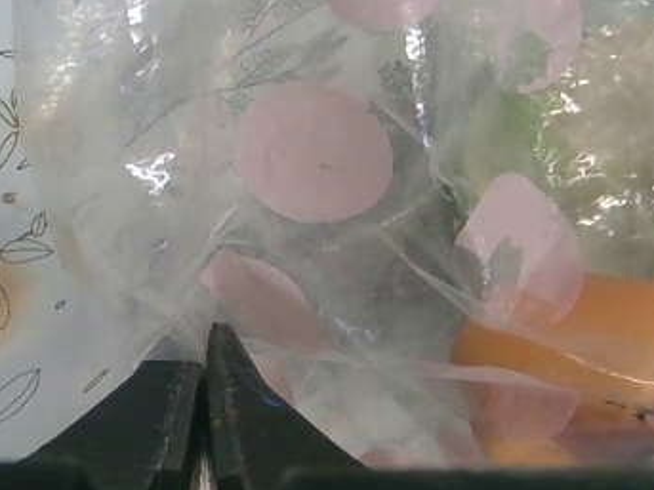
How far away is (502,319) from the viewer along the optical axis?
0.169 m

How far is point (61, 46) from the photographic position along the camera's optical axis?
0.505 ft

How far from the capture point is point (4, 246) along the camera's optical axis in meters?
0.168

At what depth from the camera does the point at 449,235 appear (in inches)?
6.46

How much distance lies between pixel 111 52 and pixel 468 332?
0.320ft

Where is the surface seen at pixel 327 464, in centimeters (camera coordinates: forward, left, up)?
(7.8, 0.0, -2.3)

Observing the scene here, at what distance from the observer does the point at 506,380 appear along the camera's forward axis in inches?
6.77

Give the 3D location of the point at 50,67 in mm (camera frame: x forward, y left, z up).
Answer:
(155, 60, 38)

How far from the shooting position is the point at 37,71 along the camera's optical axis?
15.4 centimetres

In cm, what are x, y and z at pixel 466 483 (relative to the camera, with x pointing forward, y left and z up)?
(3.4, -0.6, -1.0)

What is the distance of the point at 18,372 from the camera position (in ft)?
0.599

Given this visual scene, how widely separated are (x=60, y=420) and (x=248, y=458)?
0.135m

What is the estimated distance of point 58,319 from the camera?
0.182 meters

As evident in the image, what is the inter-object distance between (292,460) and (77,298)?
0.119 m

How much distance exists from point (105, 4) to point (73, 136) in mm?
29

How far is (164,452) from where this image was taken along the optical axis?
79 mm
